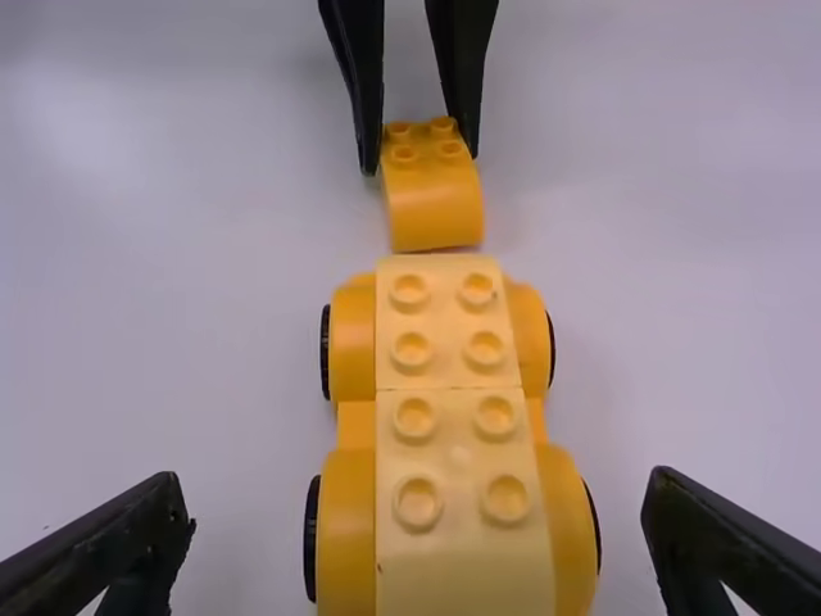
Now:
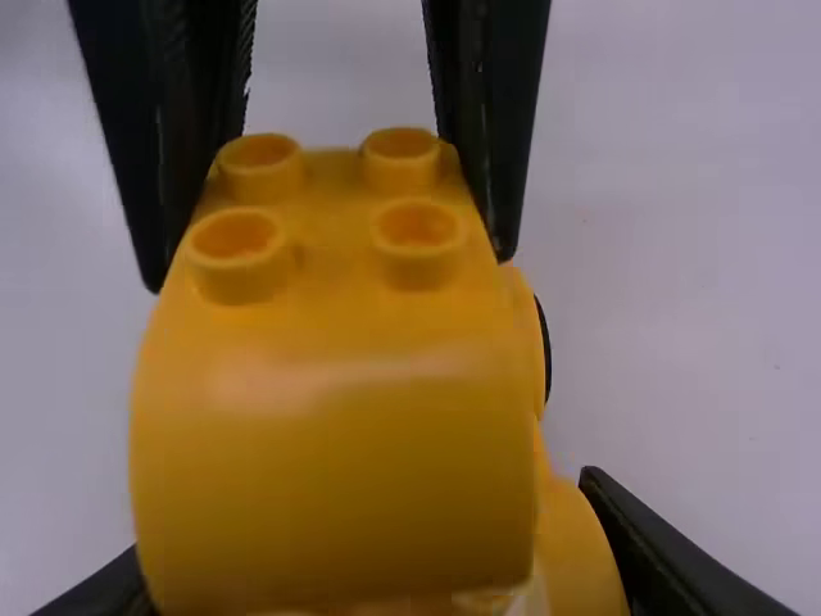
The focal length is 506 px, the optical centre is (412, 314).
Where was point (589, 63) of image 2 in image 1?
[586, 90]
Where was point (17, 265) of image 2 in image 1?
[84, 268]
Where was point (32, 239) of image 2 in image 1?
[94, 244]
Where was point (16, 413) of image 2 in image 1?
[106, 404]
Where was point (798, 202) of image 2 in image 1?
[751, 239]
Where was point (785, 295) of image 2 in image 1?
[731, 324]
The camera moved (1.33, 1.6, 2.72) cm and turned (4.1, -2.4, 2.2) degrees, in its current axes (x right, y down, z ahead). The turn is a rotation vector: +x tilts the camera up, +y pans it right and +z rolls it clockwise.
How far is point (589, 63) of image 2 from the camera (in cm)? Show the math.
Same point in image 1: (586, 90)
Lens distortion: small
Corrected for the turn = (586, 90) rotated by (-4.1, 2.4, -2.2) degrees = (597, 122)
Parallax in y = 122 − 63 = 59 px
Pixels from centre = 122 − 314 = -192 px
Depth = (focal length × move down − pixels from centre × move ahead) / parallax = (506 × 1.6 − (-192) × 2.72) / 59 = (809.6 − (-522.24)) / 59 = 1331.84 / 59 = 22.6 cm
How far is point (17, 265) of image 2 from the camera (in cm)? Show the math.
Same point in image 1: (84, 268)
Lens distortion: small
Corrected for the turn = (84, 268) rotated by (-4.1, 2.4, -2.2) degrees = (113, 317)
Parallax in x = 113 − 17 = 96 px
Pixels from centre = 113 − 412 = -299 px
Depth = (focal length × move right − pixels from centre × move ahead) / parallax = (506 × 1.33 − (-299) × 2.72) / 96 = (672.98 − (-813.28)) / 96 = 1486.26 / 96 = 15.5 cm
